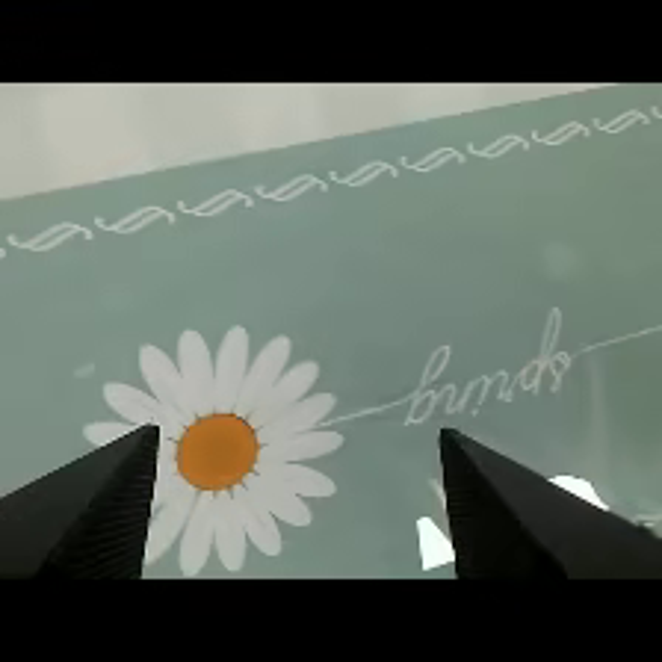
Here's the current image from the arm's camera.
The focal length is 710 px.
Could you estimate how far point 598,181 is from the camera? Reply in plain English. Relative to the camera, point 598,181 sits at a depth of 361 mm.
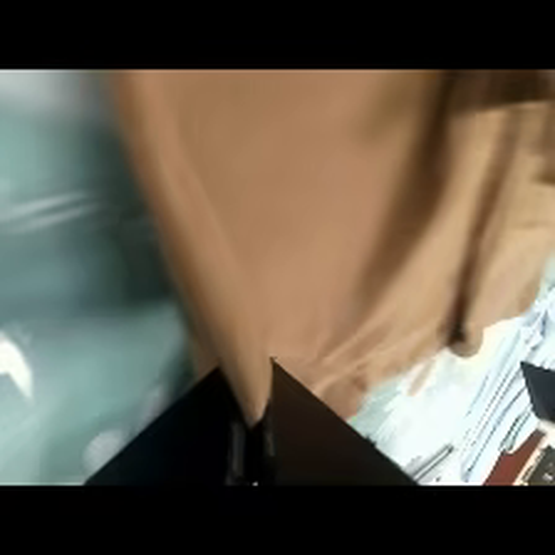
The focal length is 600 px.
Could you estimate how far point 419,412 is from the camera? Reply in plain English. Relative to the camera, point 419,412 sits at a depth of 533 mm.
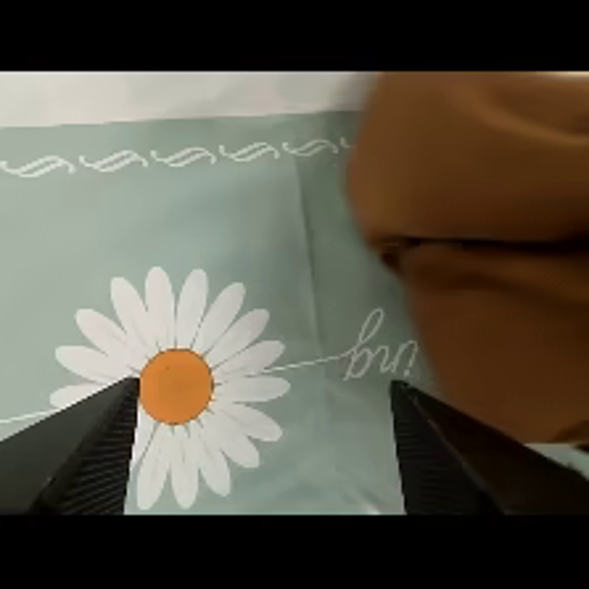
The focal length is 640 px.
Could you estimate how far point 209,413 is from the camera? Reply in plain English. Relative to the camera, point 209,413 sits at a depth of 319 mm.
